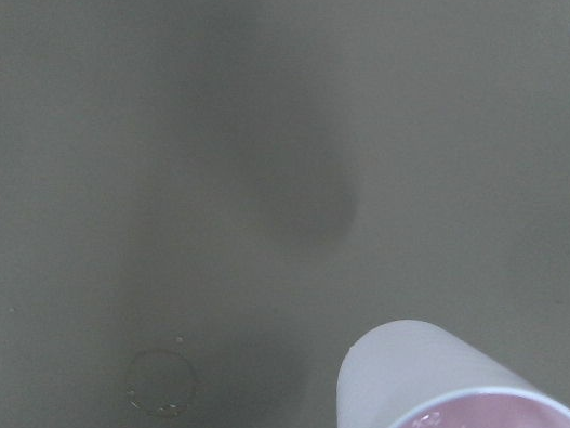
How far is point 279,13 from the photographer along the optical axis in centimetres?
28.6

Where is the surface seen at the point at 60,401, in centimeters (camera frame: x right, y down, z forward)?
(-14.1, 11.7, 32.2)

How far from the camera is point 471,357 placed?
0.19 meters

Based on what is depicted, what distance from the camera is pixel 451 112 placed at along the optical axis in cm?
28.8

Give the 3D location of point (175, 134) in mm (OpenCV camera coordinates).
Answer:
(-64, -46, 298)

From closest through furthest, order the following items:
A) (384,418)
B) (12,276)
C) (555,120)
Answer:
1. (384,418)
2. (555,120)
3. (12,276)

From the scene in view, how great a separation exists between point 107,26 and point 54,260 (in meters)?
0.14

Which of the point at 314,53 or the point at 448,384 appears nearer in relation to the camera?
the point at 448,384

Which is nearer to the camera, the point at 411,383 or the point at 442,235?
the point at 411,383

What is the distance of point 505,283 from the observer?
0.30 m

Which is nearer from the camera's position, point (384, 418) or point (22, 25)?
point (384, 418)

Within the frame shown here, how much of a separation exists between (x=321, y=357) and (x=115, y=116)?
0.19 meters

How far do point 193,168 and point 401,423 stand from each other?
198 millimetres

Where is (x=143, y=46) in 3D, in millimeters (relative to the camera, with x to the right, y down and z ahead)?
(-81, -96, 292)

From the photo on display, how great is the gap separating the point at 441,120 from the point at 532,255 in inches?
3.86

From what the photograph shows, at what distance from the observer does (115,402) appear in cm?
32.0

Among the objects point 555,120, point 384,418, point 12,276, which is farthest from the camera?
point 12,276

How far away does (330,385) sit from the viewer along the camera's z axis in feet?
1.02

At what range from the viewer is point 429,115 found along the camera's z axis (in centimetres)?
28.9

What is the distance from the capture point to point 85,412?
0.32 m

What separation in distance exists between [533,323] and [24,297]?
0.31 meters

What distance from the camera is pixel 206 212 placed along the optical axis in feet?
0.99

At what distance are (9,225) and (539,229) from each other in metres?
0.32
